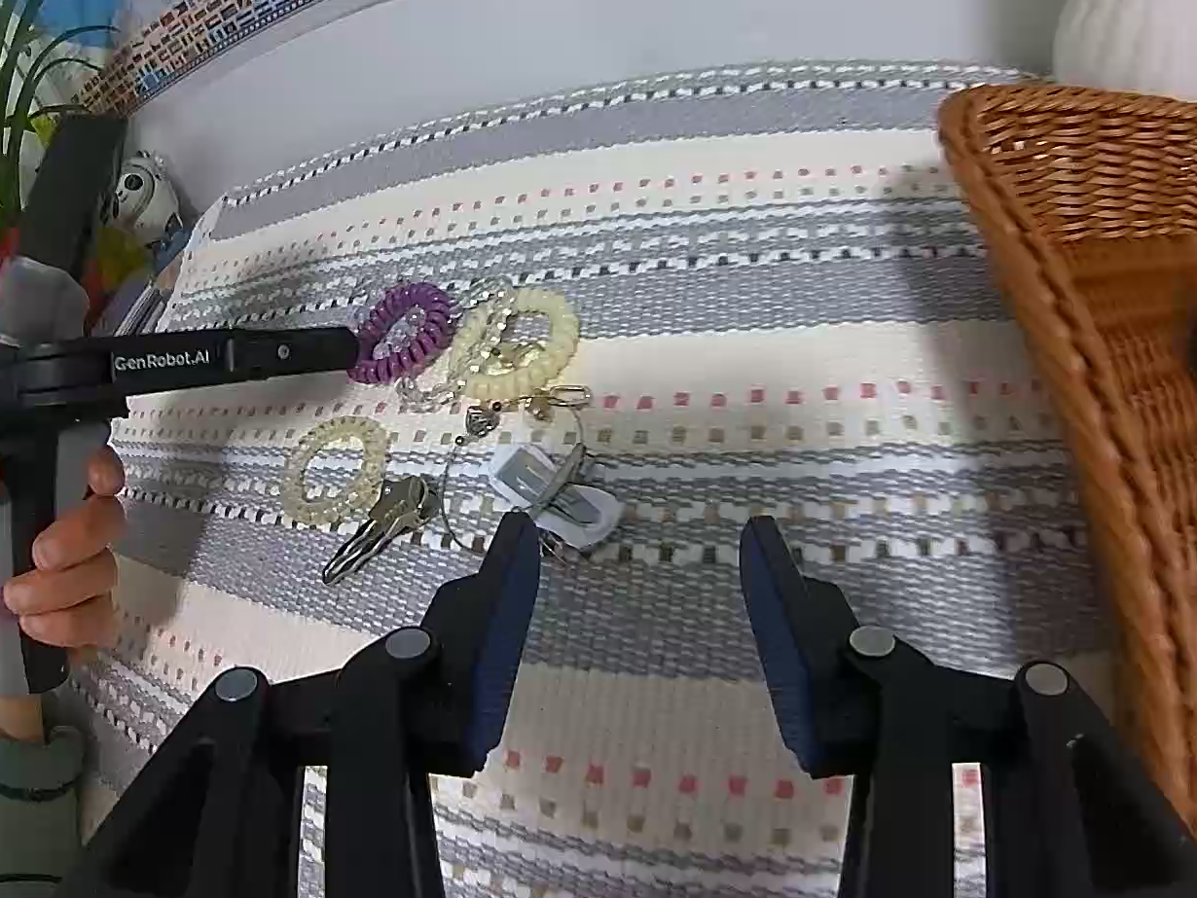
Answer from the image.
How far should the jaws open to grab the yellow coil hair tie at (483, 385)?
0.049 m.

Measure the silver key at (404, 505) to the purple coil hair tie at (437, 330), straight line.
0.083 m.

